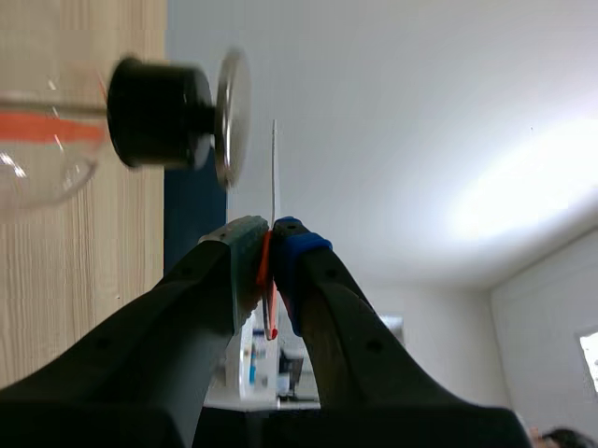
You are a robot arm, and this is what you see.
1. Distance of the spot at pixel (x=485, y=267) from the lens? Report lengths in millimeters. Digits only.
2452
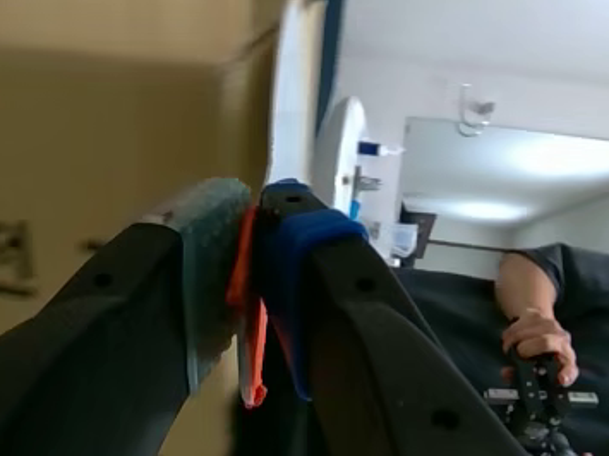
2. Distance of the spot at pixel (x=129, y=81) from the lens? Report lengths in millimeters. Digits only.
118
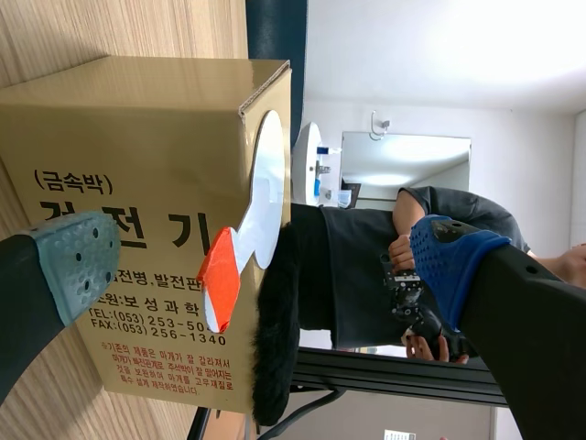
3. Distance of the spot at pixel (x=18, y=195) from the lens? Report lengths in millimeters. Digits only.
138
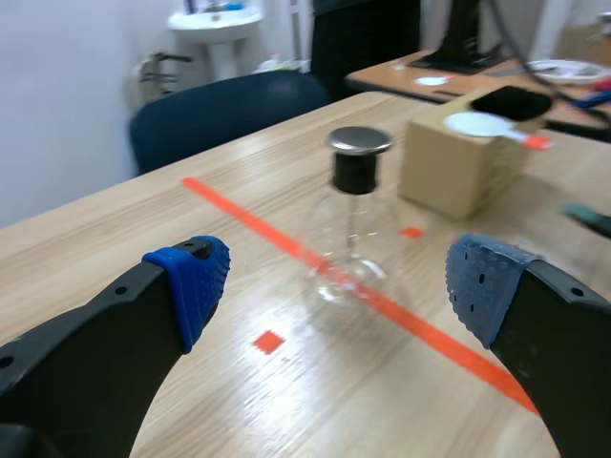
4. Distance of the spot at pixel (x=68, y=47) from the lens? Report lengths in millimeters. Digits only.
1447
